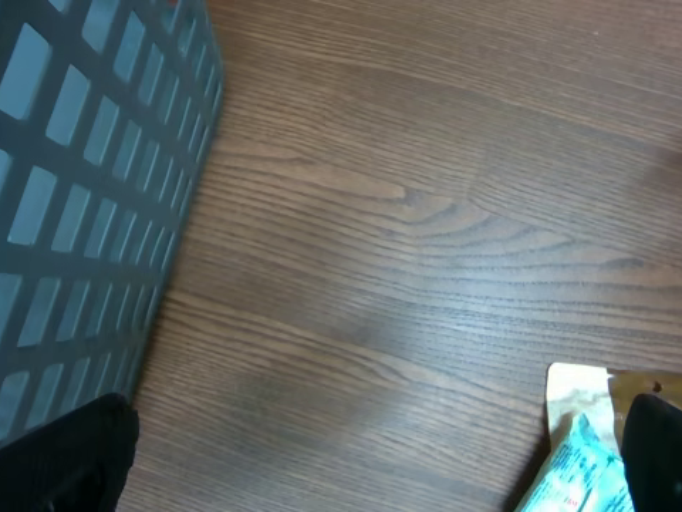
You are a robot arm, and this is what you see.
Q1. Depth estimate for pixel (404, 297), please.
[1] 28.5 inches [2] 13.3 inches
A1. [2] 13.3 inches

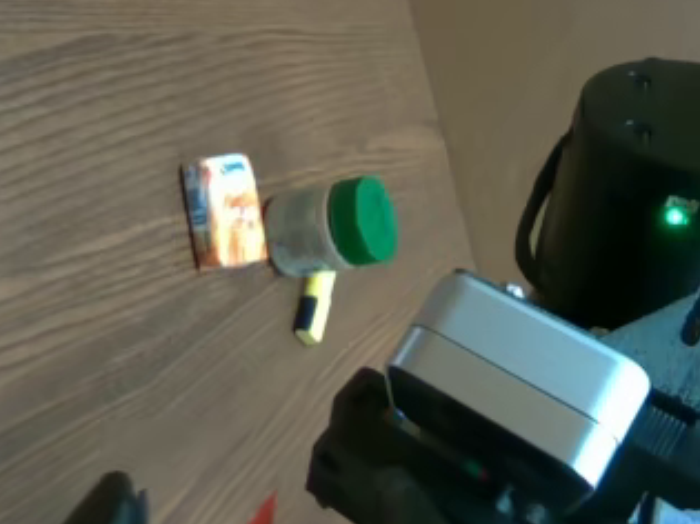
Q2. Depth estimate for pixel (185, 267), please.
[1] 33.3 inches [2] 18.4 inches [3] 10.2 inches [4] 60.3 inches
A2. [2] 18.4 inches

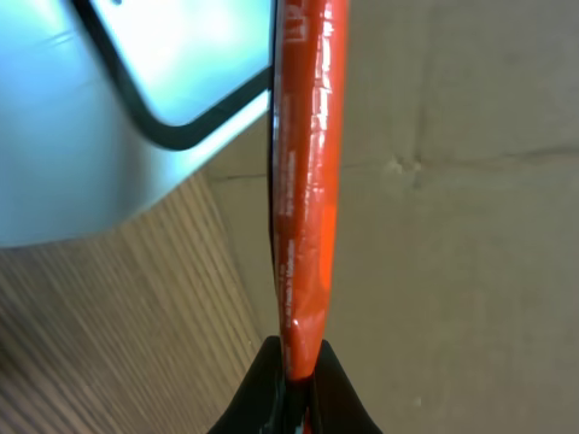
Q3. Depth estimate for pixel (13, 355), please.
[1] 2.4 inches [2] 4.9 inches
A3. [2] 4.9 inches

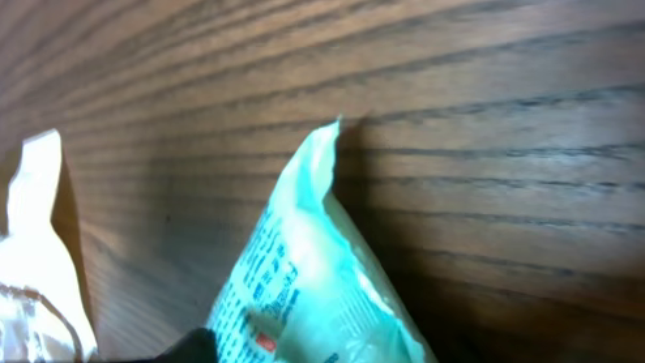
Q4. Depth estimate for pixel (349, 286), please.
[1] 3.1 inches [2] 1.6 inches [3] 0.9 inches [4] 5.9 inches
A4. [1] 3.1 inches

